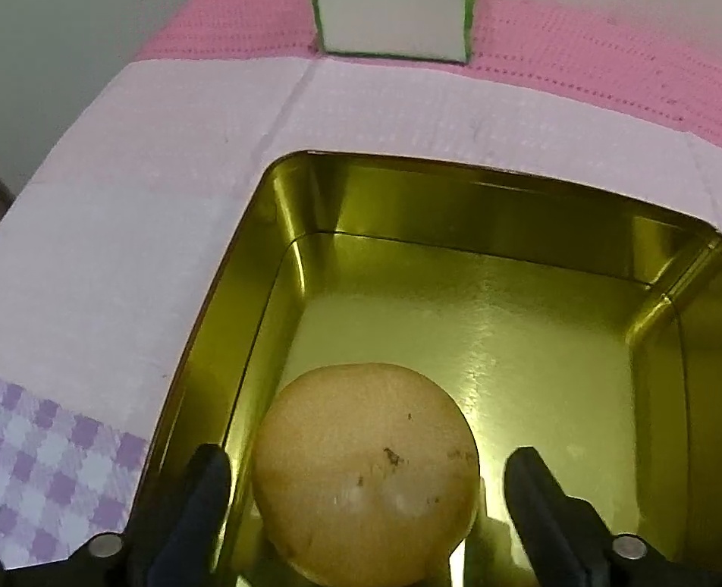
- For this image, is the camera closer to the tan round pear at (364, 475) or not, when compared with the gold tin at (705, 346)? (Y/N)
- Y
- Please compute the straight-line distance between the gold tin at (705, 346) and the tan round pear at (364, 475). [cm]
- roughly 14.1 centimeters
- checking depth order, the point at (389, 310) or the point at (550, 129) nearer the camera?
- The point at (389, 310) is closer.
- Can you tell me whether the point at (221, 241) or the point at (380, 371) is closer to the camera?
- It's the point at (380, 371).
- Report the point-to-point distance between the point at (221, 241) and the point at (512, 162). [cm]
- Around 14.7 centimeters, point to point.
- Can you tell how far the point at (319, 189) is from the camera (cm)?
- Close to 17.5 centimeters.
- Say which is more distant from the camera: the point at (133, 328) or the point at (512, 162).
- That would be the point at (512, 162).
